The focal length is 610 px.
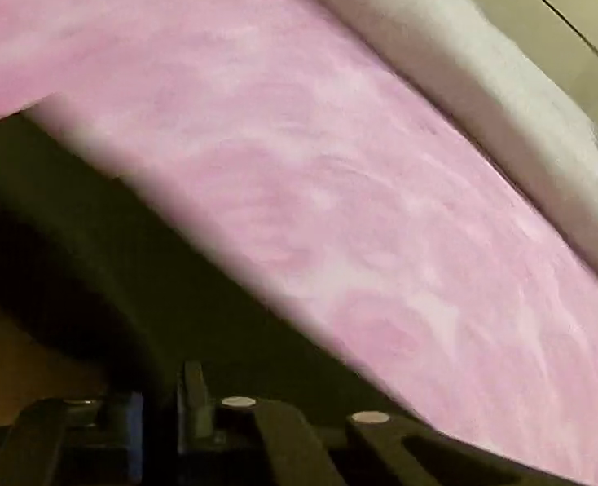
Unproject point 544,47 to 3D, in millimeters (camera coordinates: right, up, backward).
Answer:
(886, 656, -1917)

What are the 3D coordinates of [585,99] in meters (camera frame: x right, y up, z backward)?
(1.041, 0.487, -1.940)

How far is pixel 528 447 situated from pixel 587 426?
0.13m

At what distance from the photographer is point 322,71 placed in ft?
1.85

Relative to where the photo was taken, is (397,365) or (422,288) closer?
(397,365)

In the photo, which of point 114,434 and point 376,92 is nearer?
point 114,434

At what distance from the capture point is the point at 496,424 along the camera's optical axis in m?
0.35

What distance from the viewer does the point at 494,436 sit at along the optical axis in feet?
1.11

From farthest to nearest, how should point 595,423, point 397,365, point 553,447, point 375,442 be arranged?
point 595,423 → point 553,447 → point 397,365 → point 375,442

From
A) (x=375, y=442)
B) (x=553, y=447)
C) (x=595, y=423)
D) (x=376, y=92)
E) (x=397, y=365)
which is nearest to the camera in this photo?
(x=375, y=442)

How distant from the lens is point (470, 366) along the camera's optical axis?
37.4 cm

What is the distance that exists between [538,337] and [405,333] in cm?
19.7

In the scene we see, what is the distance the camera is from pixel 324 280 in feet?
1.09

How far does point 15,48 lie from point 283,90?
0.783 feet

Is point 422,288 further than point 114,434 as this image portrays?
Yes

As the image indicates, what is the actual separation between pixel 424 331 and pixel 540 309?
216 millimetres

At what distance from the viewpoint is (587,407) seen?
466 mm

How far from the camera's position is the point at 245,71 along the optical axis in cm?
45.5

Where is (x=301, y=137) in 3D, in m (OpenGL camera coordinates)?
(0.002, 0.076, -0.433)

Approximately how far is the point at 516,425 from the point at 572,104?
0.81 meters

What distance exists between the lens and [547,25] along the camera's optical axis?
187.8 centimetres

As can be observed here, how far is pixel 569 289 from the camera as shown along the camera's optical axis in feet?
2.03

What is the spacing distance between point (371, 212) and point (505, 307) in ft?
0.48
